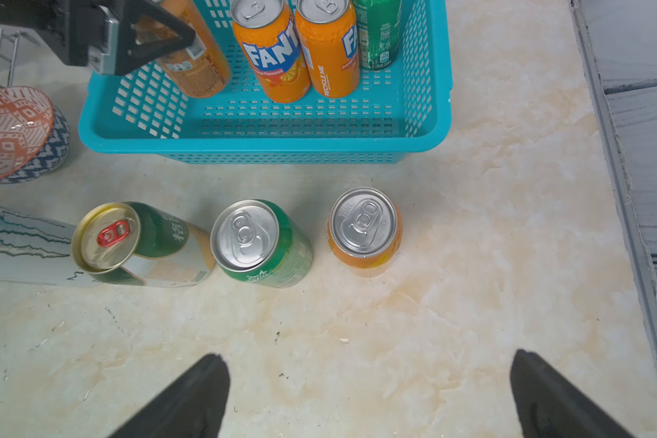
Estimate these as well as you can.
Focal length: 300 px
[request] How far in front of the tool tip does the green-and-cream can at column 134, row 245 sit along the gripper's axis, ignoring sideways offset, in m?
[reply] 0.13m
[request] On which side, left or right, of the fingers is the green-and-cream can at column 134, row 245?
[reply] Left
[request] the move, not forward, that aims the claw at the orange can at column 324, row 8, in m?
[reply] Left: 0.05m, up: 0.10m
[request] fingertips to the teal basket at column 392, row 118 under 0.1m? True or false?
[reply] False
[request] I need the approach-axis distance from the fingertips to the orange can at column 324, row 8. Measure in m.
[reply] 0.27m
